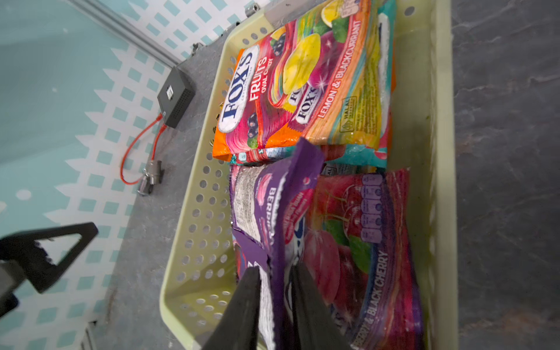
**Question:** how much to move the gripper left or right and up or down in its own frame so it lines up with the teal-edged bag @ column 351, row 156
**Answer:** Right: 4.9 cm, up: 3.8 cm

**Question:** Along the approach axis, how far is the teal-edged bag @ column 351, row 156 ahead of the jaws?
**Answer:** Approx. 5.6 cm

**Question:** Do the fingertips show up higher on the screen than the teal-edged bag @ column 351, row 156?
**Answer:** No

